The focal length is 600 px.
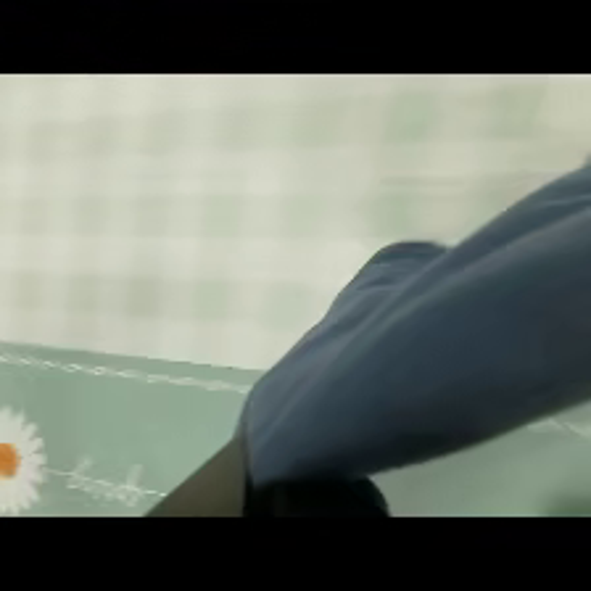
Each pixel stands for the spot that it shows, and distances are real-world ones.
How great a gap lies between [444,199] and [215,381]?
26.2cm

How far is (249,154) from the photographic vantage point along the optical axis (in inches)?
21.51

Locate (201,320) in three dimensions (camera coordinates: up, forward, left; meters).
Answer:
(0.007, 0.580, 0.053)

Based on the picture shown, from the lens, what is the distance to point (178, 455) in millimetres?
602

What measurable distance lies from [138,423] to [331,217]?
286mm

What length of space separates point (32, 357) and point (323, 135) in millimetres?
400

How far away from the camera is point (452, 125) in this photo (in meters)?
0.469

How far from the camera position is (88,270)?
635 millimetres

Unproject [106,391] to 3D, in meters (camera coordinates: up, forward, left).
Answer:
(-0.067, 0.635, 0.157)

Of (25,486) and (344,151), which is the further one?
(25,486)

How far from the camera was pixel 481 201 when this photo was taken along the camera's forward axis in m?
0.464

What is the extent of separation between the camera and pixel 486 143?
459 millimetres

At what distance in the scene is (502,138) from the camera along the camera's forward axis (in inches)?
17.88

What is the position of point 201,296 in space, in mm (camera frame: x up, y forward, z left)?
(30, 578, 52)

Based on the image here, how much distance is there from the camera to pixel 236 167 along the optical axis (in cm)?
55.3

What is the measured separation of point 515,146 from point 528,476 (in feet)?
0.822

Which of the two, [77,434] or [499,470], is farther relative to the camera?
[77,434]

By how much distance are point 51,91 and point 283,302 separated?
347 millimetres

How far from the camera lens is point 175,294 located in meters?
0.591

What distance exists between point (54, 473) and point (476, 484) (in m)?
0.445
